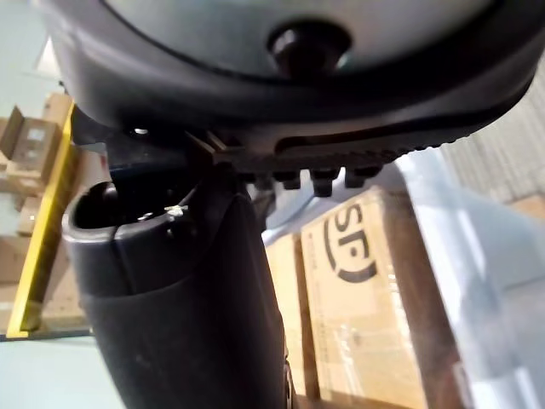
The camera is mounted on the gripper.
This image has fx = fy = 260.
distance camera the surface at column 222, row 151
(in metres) 0.069 m
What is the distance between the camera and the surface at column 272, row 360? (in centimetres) 7.5 cm
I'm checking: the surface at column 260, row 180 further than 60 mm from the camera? yes
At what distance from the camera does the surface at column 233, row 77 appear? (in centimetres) 5.0 cm
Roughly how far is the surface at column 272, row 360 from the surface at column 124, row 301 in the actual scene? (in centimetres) 4.4 cm
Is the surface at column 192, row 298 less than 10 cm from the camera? yes
